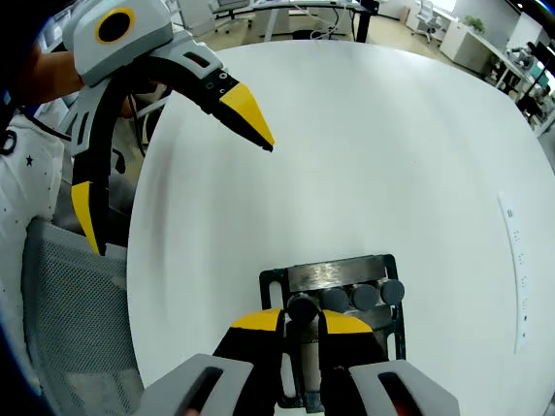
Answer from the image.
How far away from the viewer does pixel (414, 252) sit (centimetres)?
18.5 centimetres.
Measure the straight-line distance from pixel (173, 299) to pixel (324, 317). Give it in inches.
7.0 inches.
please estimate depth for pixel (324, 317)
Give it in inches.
3.6 inches.
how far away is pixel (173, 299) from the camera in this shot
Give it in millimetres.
191 millimetres.
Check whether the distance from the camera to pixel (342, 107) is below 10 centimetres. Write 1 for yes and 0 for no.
0
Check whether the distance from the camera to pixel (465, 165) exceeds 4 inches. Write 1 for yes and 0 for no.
1
